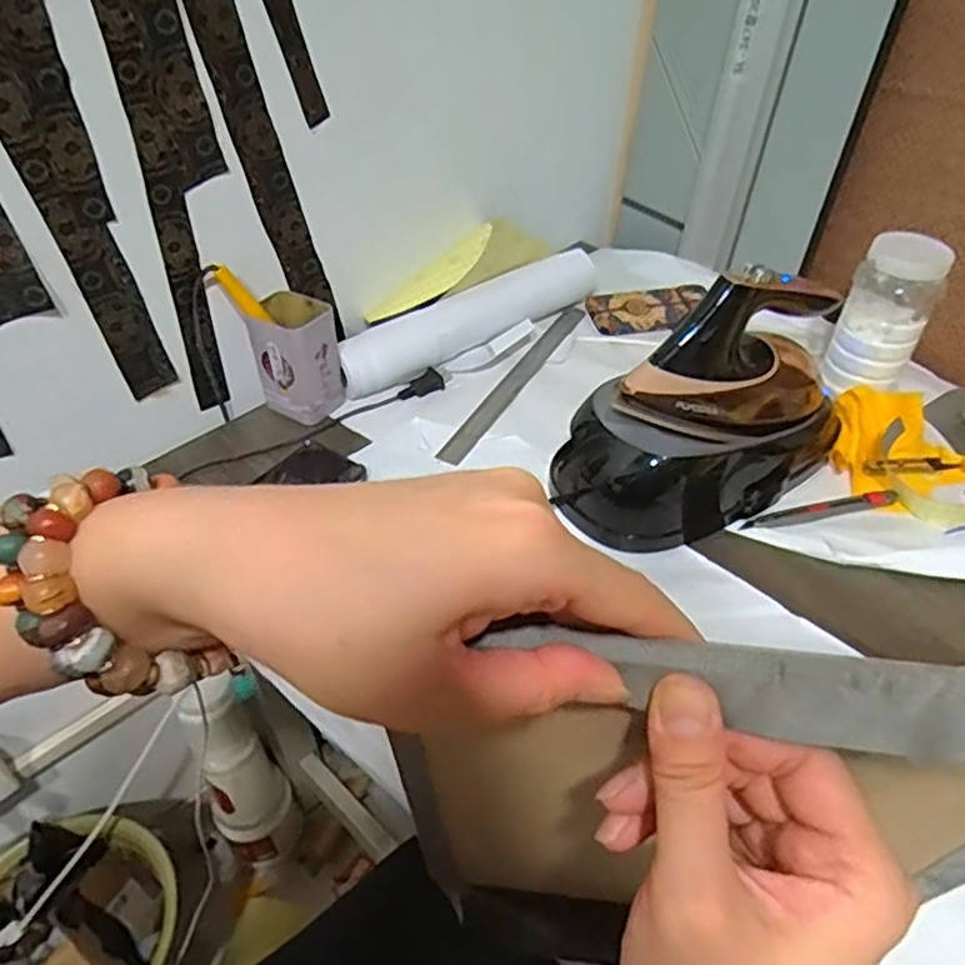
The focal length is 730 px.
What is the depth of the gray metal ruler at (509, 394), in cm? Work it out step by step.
Edges: (579, 306), (444, 462)
Real span ~ 23.2 cm
Apparent span = sqrt((579 - 444)**2 + (462 - 306)**2) = 206 px
Depth = focal length * real span / apparent span = 730 * 23.2 / 206 = 82.2 cm
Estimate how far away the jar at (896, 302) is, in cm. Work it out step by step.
Edges: (904, 230), (841, 392)
Real span ~ 17.2 cm
Apparent span = sqrt((904 - 841)**2 + (392 - 230)**2) = 174 px
Depth = focal length * real span / apparent span = 730 * 17.2 / 174 = 72.2 cm
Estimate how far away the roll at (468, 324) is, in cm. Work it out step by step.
Edges: (343, 373), (597, 270)
Real span ~ 31.8 cm
Apparent span = sqrt((597 - 343)**2 + (373 - 270)**2) = 274 px
Depth = focal length * real span / apparent span = 730 * 31.8 / 274 = 84.7 cm
